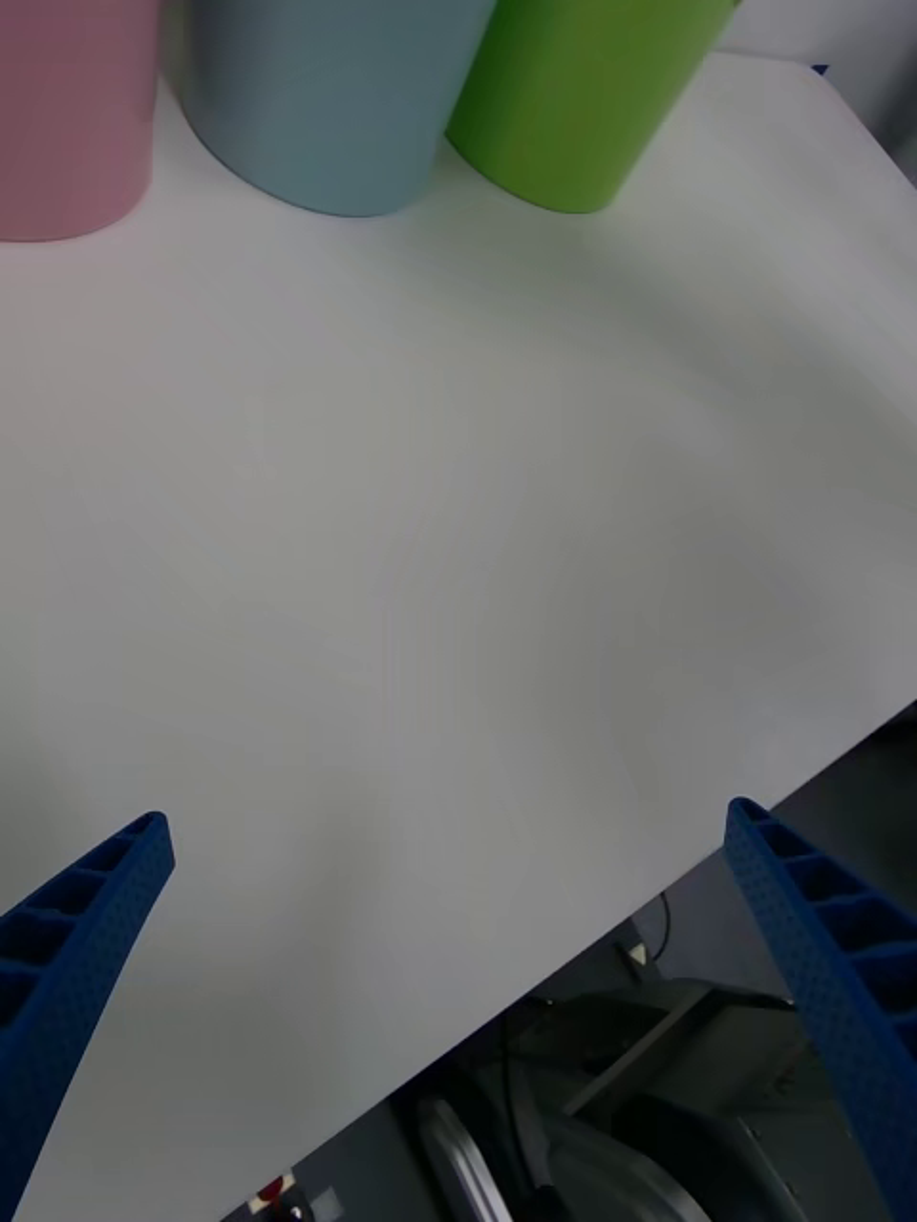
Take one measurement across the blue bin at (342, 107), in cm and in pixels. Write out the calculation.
Real size ≈ 14.6 cm
Edge pixels: (186, 107), (451, 107)
Size in pixels = 451 − 186 = 265 px
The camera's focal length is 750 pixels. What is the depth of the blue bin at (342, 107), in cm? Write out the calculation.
Depth = focal length × real size ÷ size in pixels = 750 × 14.6 ÷ 265 = 41.3 cm
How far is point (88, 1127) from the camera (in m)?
0.23
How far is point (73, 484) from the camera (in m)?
0.31
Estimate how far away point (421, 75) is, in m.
0.38
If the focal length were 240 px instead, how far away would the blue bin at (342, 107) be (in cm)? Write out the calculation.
Depth = focal length × real size ÷ size in pixels = 240 × 14.6 ÷ 265 = 13.2 cm
